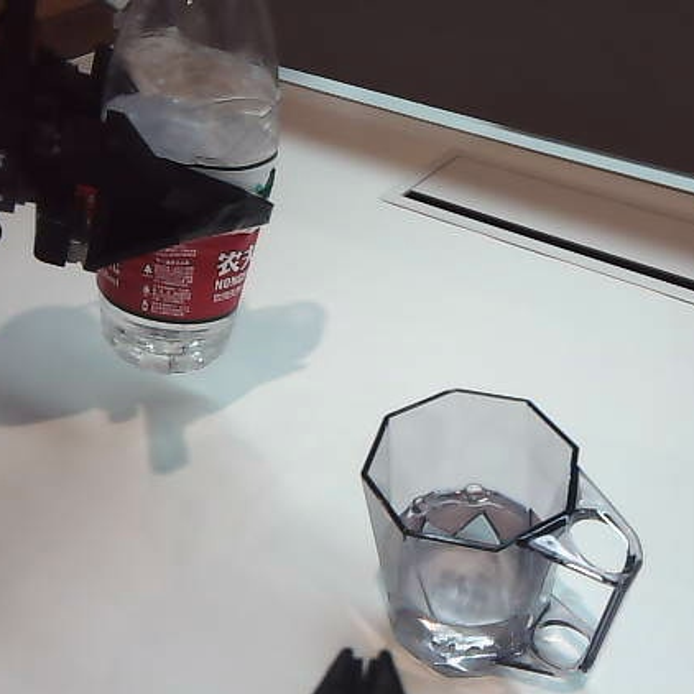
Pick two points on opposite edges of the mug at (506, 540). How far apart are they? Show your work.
Physical size: about 12.2 cm
Endpoints: (477, 391), (532, 672)
Size in pixels = sqrt((532 - 477)^2 + (672 - 391)^2) = 286 px
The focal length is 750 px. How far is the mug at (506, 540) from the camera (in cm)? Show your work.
Depth = focal length * physical size / size in pixels = 750 * 12.2 / 286 = 32.0 cm
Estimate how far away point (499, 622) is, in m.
0.29
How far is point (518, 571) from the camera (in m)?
0.27
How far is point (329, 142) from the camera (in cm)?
71.3
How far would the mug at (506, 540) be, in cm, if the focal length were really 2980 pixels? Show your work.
Depth = focal length * physical size / size in pixels = 2980 * 12.2 / 286 = 127.1 cm
